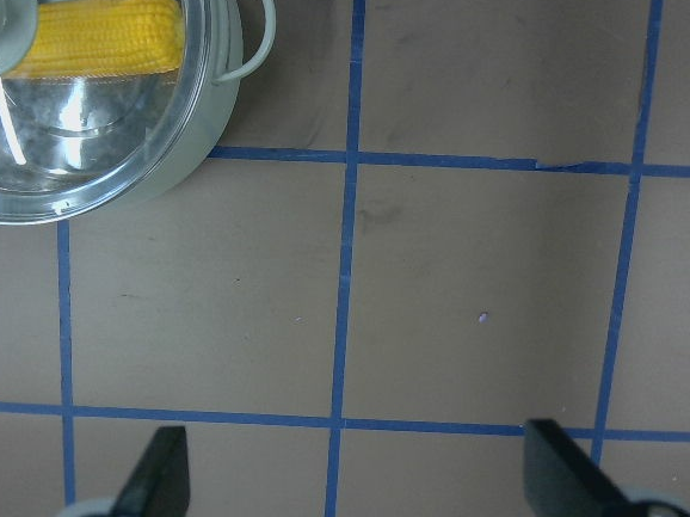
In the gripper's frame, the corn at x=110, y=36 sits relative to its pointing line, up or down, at 6 inches up.
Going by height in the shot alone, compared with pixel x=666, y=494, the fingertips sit higher.
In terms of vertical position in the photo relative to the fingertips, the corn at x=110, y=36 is further up.
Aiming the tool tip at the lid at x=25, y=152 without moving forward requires 8 inches to the left and 4 inches up.
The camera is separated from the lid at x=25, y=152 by 15 inches.
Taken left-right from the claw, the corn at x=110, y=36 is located 6 inches to the left.
